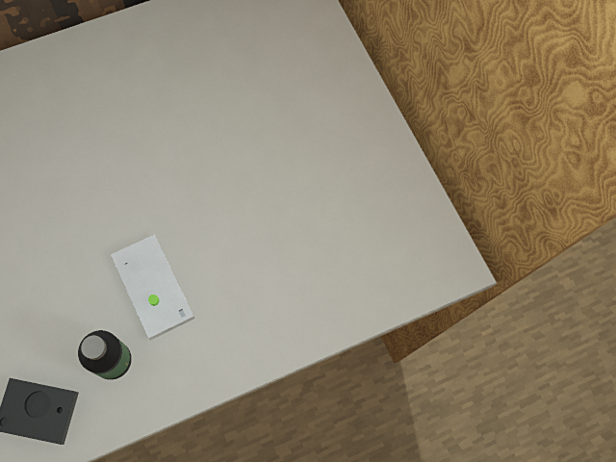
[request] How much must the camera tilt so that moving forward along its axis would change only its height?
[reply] 20°.
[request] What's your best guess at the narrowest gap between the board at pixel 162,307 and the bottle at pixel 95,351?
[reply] 3.3 centimeters.
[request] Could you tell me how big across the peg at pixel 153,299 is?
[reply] 1.5 centimeters.
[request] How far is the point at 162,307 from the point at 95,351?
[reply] 14.8 centimeters.
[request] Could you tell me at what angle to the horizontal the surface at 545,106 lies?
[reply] 90°.
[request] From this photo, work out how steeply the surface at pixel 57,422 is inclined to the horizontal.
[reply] 0°.
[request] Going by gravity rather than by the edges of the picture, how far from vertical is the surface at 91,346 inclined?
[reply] 90°.
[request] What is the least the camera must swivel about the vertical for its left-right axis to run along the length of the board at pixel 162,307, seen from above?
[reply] 62°.
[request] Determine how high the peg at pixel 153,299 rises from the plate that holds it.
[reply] 1.1 centimeters.
